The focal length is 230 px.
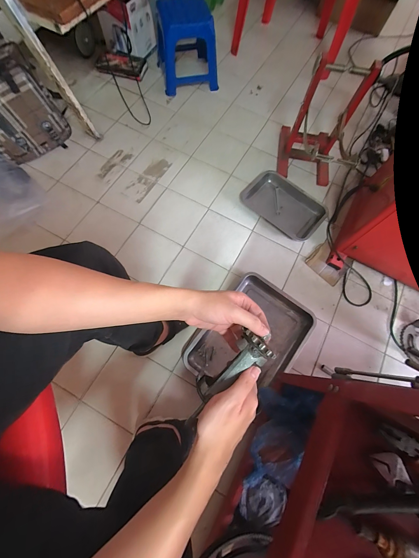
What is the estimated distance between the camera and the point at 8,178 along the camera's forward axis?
810 millimetres

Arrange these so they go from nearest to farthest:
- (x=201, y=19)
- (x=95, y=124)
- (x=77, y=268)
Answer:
(x=77, y=268) < (x=201, y=19) < (x=95, y=124)

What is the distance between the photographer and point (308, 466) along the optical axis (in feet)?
1.197

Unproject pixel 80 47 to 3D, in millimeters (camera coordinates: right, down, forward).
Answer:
(-604, -1081, 1102)

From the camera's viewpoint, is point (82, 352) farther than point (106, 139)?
No

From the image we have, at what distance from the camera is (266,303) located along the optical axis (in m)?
0.827

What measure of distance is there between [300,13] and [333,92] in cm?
54.0

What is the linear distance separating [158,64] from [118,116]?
0.355 metres

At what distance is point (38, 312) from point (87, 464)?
0.597 m

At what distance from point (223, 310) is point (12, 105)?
42.84 inches

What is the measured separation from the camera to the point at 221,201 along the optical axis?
94.8 centimetres

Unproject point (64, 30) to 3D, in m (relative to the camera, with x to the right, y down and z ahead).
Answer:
(-0.412, -0.710, 0.673)

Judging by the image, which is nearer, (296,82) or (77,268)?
(77,268)

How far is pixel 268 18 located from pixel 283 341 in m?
1.687

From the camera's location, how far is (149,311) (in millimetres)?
307

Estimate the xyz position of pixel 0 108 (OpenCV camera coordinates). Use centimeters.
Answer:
(-71.0, -57.9, 80.6)

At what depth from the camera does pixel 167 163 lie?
100.5 cm

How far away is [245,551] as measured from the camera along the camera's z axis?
20.18 inches

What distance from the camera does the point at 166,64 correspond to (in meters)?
1.091

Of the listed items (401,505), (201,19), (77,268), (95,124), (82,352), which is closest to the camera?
(77,268)

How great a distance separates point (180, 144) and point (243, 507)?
4.107 feet

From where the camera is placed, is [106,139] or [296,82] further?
[296,82]

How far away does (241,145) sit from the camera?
1.029 m
